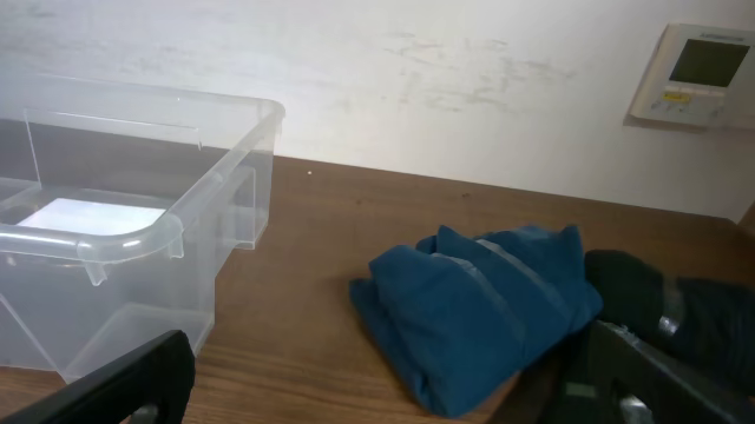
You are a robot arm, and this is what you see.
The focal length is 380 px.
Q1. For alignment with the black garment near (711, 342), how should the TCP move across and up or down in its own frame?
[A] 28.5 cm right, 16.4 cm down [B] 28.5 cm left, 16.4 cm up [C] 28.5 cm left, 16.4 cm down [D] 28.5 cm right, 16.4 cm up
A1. [A] 28.5 cm right, 16.4 cm down

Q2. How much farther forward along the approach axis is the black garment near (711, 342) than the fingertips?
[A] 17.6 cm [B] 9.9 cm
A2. [A] 17.6 cm

